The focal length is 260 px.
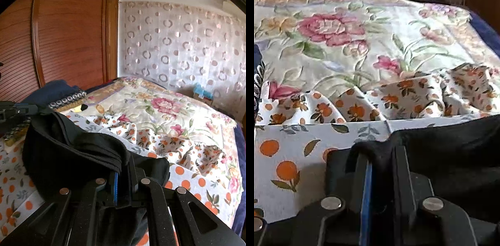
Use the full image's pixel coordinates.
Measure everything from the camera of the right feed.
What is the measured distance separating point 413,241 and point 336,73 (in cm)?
66.9

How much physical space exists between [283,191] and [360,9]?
0.989 meters

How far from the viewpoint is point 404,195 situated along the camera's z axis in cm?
8.6

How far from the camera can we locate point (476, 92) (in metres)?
0.737

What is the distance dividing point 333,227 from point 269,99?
0.552 meters

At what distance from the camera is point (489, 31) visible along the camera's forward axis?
3.769ft

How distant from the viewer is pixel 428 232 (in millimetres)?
72

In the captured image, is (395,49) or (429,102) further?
(395,49)

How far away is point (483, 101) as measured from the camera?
2.255ft

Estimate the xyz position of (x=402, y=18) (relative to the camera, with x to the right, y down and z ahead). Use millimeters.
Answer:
(107, -440, 1030)

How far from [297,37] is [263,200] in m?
0.721

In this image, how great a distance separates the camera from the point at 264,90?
58.3 centimetres

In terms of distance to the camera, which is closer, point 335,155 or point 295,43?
point 335,155

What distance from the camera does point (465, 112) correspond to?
582mm

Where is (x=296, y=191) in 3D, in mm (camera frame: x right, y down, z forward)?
(-68, 59, 207)

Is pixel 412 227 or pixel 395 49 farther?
pixel 395 49

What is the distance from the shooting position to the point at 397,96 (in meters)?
0.641
